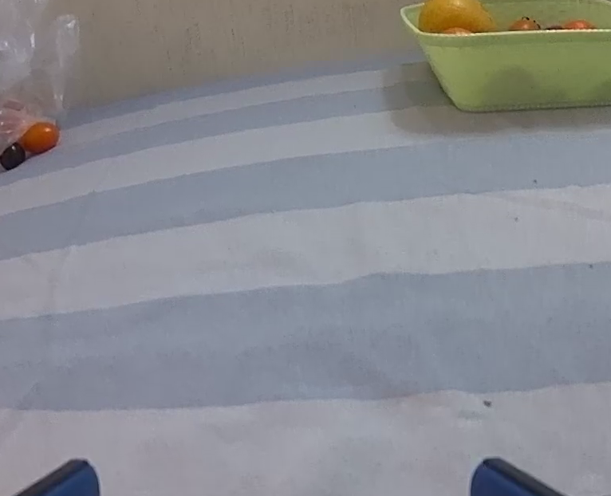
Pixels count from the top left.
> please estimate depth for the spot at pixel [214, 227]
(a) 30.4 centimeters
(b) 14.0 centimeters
(a) 30.4 centimeters
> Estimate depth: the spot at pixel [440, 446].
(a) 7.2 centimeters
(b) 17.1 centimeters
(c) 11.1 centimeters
(b) 17.1 centimeters
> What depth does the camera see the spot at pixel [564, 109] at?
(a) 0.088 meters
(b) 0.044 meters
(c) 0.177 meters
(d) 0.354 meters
(d) 0.354 meters
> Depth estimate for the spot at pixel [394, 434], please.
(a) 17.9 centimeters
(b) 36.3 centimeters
(a) 17.9 centimeters
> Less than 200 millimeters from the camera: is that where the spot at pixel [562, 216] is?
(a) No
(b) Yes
(a) No
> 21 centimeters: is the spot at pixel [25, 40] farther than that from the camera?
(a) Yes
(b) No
(a) Yes
